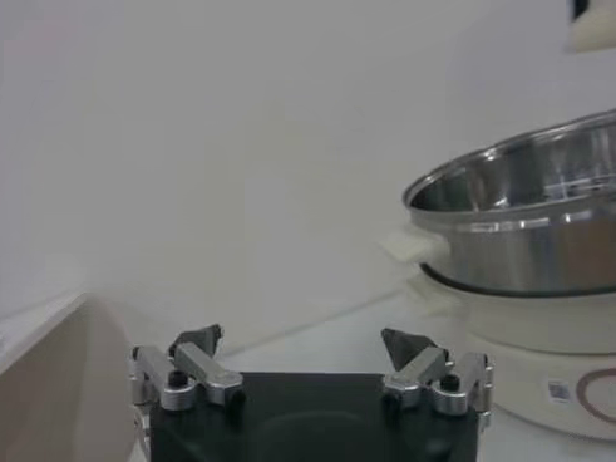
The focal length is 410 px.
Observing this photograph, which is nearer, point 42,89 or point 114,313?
point 42,89

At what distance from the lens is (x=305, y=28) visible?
0.619m

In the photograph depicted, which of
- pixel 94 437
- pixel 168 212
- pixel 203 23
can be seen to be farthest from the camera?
pixel 94 437

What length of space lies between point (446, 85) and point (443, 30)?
0.079m

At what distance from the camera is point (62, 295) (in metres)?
0.692

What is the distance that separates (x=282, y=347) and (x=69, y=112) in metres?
0.508

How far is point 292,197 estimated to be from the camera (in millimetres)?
677

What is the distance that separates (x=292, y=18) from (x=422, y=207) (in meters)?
0.361

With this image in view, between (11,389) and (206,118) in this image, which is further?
(11,389)

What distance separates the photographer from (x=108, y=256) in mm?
681

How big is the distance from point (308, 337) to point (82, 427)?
474 mm

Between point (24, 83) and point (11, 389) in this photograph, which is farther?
point (11, 389)

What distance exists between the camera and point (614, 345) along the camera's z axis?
31.8 cm

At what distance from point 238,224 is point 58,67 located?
1.208 ft

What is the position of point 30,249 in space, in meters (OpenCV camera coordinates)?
(-0.471, 0.031, 0.671)

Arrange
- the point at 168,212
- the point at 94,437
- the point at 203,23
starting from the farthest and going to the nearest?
the point at 94,437, the point at 168,212, the point at 203,23

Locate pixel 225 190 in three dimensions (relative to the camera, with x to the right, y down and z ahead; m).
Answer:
(-0.136, -0.066, 0.667)

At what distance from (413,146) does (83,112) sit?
0.525 metres

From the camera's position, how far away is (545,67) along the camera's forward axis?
63.2cm

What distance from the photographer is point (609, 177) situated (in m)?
0.476

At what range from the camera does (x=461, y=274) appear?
0.378m

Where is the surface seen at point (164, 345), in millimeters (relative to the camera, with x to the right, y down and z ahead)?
(-256, 205, 722)

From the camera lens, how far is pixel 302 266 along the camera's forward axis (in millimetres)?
703
